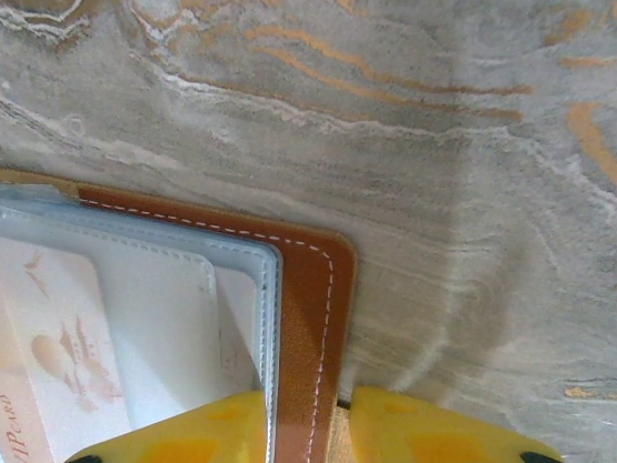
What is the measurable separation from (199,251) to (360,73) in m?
0.041

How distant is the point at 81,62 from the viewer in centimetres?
8.0

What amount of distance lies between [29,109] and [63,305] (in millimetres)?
41

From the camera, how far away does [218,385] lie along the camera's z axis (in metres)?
0.089

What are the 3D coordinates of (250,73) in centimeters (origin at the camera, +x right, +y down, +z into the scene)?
(-1.0, -2.6, 7.2)

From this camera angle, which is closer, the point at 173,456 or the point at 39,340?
the point at 173,456

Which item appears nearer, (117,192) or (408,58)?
(408,58)

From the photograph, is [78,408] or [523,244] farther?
[78,408]

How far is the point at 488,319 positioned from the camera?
7.7 centimetres

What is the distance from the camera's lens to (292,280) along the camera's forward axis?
0.080m

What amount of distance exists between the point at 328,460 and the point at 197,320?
1.91 inches

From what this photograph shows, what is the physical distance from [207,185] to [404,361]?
51 millimetres

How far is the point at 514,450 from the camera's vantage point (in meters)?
0.063

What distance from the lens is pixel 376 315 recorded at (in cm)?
8.3

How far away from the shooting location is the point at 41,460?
0.398ft

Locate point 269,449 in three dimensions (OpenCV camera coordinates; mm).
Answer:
(-9, 50, 97)

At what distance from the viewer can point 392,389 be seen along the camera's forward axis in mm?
89

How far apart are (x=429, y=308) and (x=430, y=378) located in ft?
0.053

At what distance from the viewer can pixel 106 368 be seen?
9.4 centimetres

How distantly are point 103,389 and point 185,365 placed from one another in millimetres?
25

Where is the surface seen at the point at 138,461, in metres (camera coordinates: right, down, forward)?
(-0.025, 0.034, 0.063)
